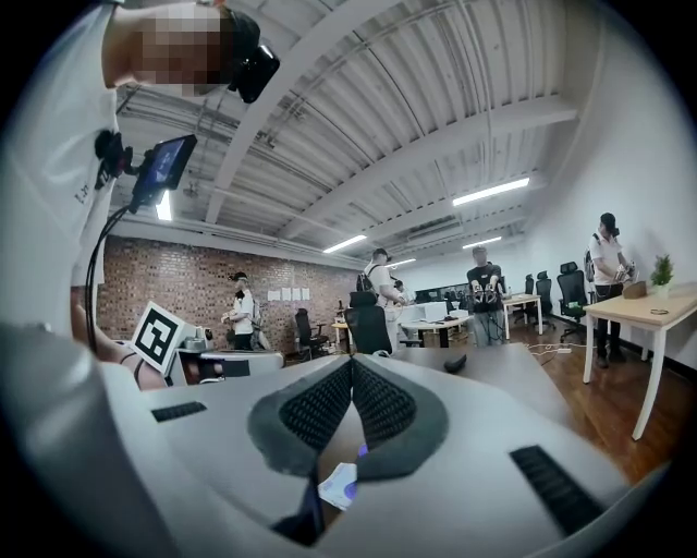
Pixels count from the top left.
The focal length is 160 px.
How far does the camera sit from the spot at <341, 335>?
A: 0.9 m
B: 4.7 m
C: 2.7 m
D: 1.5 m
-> B
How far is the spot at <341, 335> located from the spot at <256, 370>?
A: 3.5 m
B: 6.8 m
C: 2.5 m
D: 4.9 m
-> D
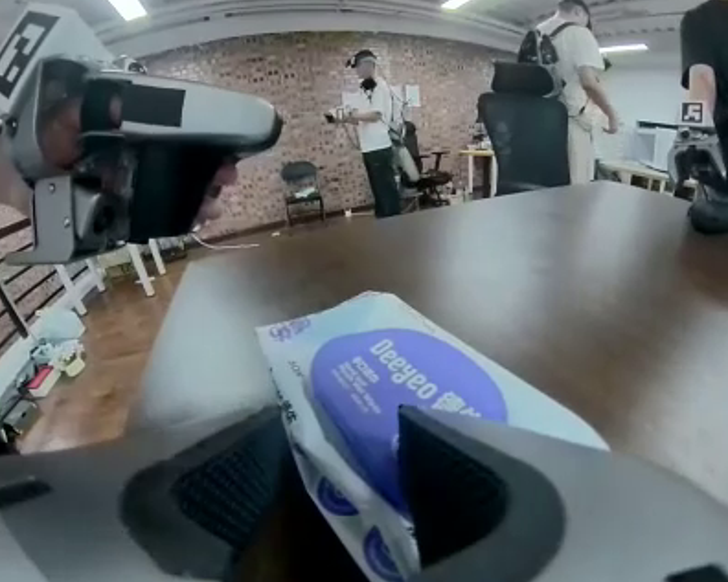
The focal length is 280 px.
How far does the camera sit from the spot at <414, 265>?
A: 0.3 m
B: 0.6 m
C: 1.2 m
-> A
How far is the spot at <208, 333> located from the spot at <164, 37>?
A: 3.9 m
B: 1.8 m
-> A
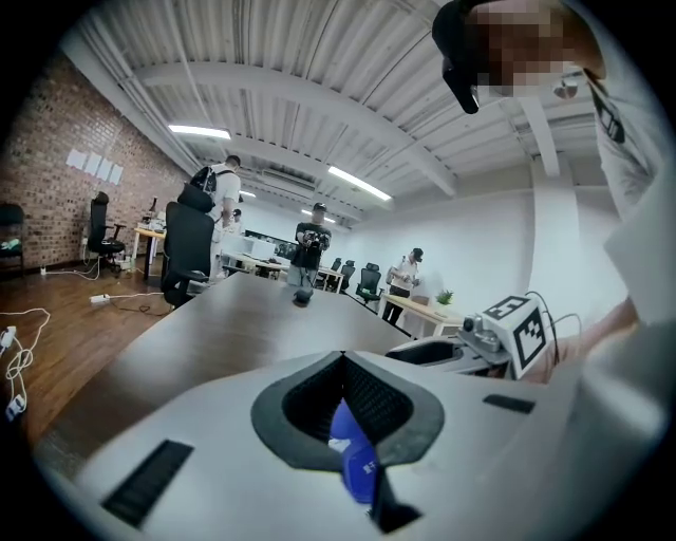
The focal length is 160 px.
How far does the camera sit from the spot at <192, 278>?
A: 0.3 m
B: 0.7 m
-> B
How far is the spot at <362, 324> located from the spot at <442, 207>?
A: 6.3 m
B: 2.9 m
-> B
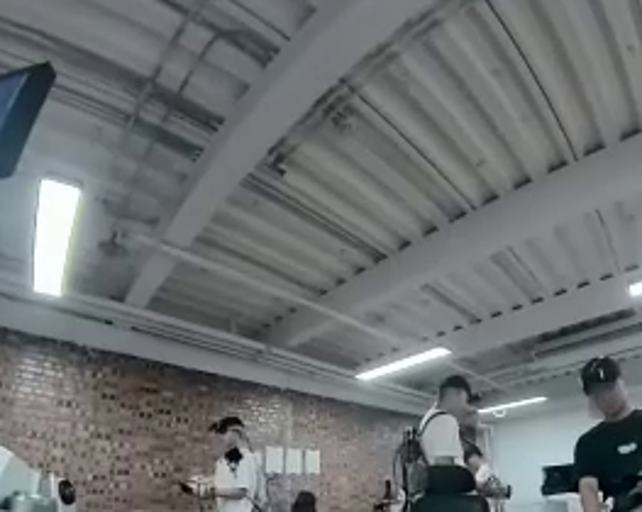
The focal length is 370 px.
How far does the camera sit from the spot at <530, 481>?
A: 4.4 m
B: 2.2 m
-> A
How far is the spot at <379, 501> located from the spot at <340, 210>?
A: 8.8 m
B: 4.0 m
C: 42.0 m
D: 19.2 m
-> B
